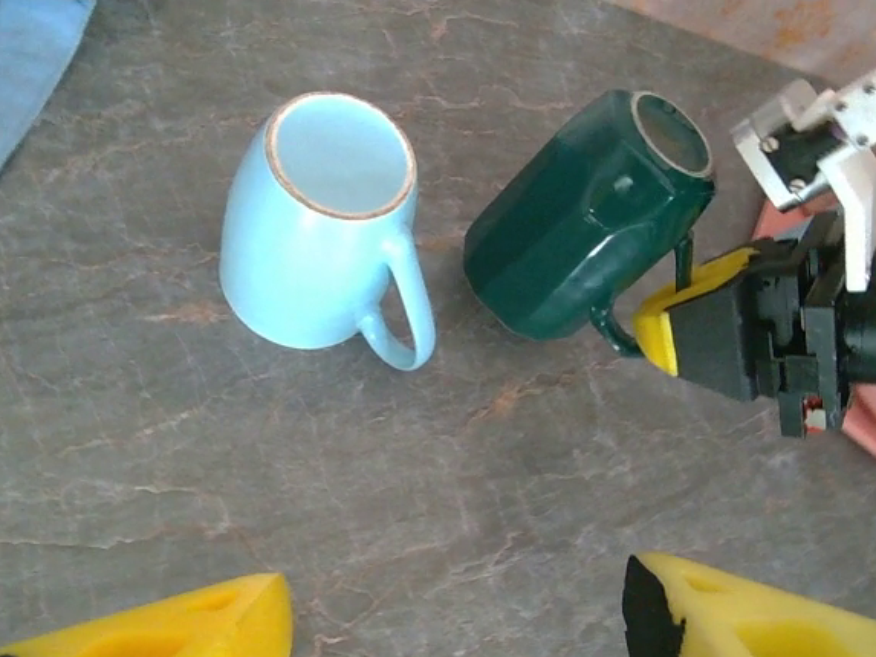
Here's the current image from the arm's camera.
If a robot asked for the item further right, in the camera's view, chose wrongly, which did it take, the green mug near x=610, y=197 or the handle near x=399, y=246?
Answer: the handle
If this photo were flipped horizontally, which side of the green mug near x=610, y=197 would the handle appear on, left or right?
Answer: right
